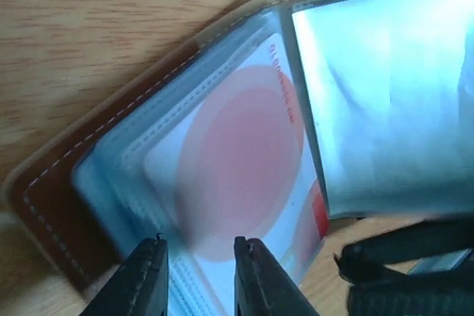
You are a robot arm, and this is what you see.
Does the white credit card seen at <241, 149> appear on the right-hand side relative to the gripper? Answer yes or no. Yes
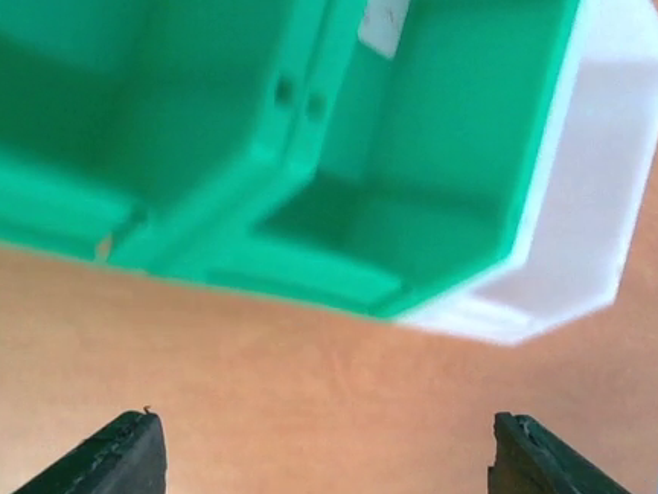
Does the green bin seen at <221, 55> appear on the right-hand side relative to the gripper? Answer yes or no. No
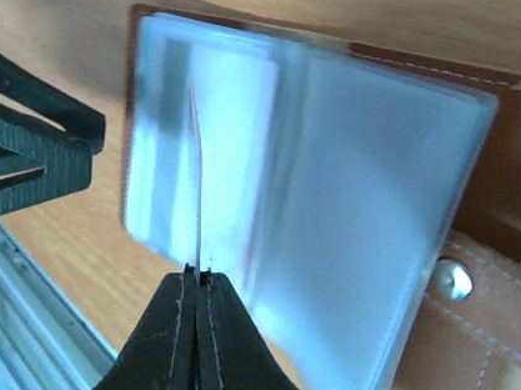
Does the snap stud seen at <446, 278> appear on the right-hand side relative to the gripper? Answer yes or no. Yes
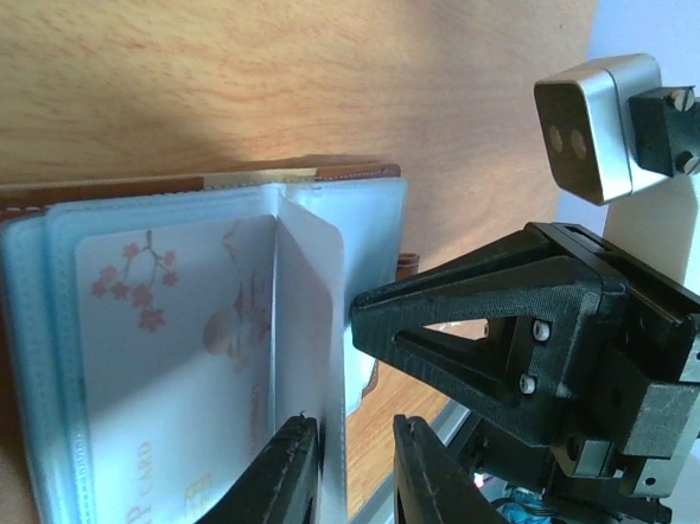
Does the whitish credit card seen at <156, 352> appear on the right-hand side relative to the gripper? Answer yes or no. No
